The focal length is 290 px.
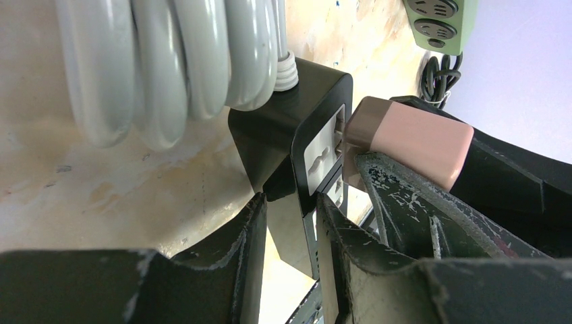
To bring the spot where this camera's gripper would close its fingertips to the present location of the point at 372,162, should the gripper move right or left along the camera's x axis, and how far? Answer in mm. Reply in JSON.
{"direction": "right", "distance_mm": 31}

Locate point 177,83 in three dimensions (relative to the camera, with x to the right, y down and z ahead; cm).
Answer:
(-2.4, -1.6, 6.0)

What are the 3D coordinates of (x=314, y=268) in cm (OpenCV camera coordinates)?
(1.5, 6.7, 18.4)

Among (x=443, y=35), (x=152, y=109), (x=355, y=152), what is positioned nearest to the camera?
(x=152, y=109)

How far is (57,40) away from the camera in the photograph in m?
0.063

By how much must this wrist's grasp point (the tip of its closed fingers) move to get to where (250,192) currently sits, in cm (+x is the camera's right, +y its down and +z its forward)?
(-2.1, -0.3, 0.2)

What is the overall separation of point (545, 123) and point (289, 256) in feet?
1.867

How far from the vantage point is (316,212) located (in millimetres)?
138

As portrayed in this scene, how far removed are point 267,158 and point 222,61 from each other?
56 mm

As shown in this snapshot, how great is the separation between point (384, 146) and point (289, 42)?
0.208 ft

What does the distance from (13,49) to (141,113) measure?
0.090 feet

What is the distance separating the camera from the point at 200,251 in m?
0.076

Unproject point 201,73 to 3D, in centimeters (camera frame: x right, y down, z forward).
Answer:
(-1.9, -1.9, 6.3)

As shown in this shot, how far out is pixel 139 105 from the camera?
60mm

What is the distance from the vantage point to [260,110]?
0.106 m

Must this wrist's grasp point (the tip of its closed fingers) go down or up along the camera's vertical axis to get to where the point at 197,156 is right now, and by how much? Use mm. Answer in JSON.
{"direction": "up", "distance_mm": 21}

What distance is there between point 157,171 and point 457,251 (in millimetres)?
115

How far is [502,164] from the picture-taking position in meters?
0.123

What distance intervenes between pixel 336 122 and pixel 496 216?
0.094m

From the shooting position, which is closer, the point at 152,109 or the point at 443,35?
the point at 152,109

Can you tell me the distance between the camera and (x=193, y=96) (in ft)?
0.212

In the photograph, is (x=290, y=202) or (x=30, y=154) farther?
(x=290, y=202)

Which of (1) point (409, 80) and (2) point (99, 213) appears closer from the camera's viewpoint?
(2) point (99, 213)

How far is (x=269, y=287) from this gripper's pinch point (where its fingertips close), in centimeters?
11.3

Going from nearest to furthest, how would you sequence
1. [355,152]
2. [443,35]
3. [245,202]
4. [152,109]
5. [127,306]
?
[127,306]
[152,109]
[355,152]
[245,202]
[443,35]

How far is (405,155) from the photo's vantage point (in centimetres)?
10.6

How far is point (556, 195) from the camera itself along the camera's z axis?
120 mm
